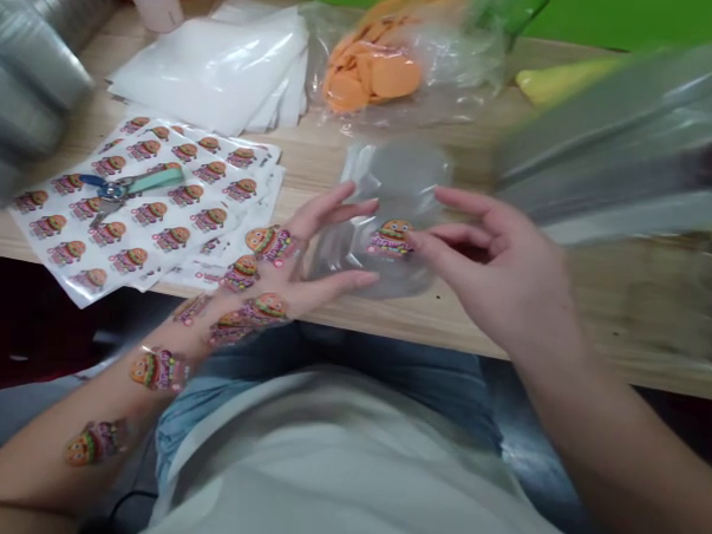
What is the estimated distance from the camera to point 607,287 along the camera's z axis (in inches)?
18.82

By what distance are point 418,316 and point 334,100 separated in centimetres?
33.3

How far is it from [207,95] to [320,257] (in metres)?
0.31

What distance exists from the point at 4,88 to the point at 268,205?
30.5 centimetres

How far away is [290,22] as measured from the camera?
40.3cm

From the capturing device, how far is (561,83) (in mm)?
453

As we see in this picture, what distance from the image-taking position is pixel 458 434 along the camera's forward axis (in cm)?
46.3

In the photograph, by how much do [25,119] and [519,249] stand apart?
0.47 metres

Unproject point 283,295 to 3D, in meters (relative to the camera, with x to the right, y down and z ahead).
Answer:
(-0.049, 0.025, 0.251)

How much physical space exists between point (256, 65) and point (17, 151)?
1.005ft

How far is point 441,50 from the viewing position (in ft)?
1.15

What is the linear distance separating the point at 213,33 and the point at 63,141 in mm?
277

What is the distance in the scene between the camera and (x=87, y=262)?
1.099 ft

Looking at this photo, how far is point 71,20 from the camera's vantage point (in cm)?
32.4

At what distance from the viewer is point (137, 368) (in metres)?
0.25

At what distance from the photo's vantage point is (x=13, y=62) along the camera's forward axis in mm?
244

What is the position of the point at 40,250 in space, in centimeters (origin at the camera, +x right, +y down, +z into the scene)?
(-32.3, -1.5, 32.6)

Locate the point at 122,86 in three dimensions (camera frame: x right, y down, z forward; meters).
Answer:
(-0.288, -0.295, 0.366)
